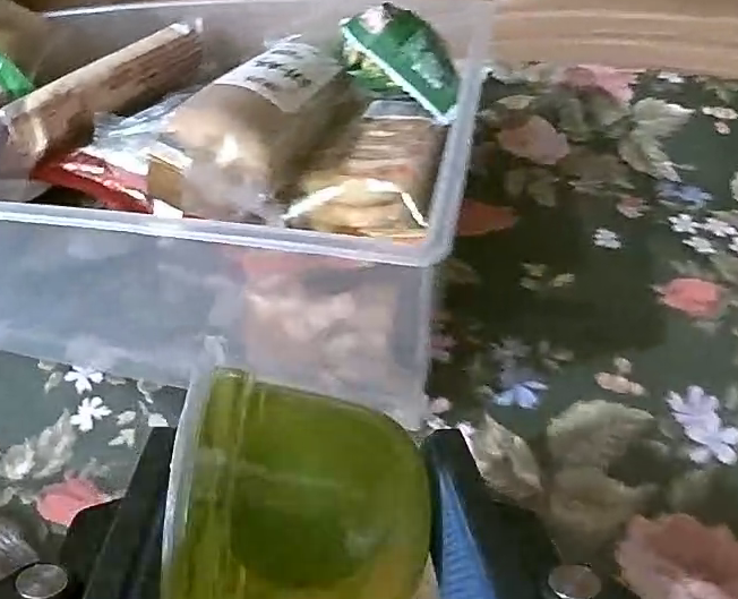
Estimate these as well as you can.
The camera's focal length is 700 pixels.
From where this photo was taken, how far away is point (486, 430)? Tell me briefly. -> Close to 19.9 centimeters.
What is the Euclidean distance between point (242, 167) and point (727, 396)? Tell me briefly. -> Straight line: 16.0 centimeters.
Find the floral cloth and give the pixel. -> (718, 392)
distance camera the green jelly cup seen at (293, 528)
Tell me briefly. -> Roughly 9.3 centimeters from the viewpoint.
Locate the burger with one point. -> The camera can't see the burger from here.
